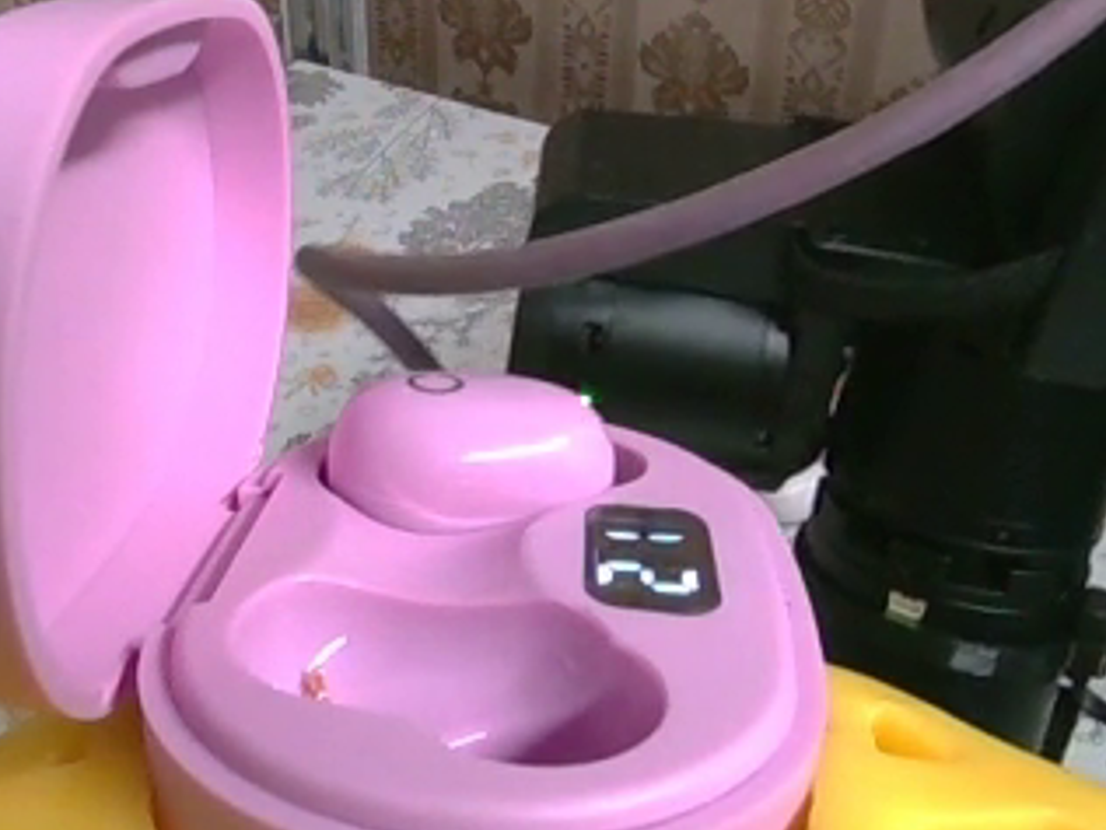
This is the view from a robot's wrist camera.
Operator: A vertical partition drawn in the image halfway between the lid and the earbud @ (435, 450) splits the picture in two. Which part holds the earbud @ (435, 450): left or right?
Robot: right
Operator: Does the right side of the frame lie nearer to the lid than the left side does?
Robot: no
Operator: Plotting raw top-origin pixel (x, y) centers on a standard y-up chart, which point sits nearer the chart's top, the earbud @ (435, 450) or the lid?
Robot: the earbud
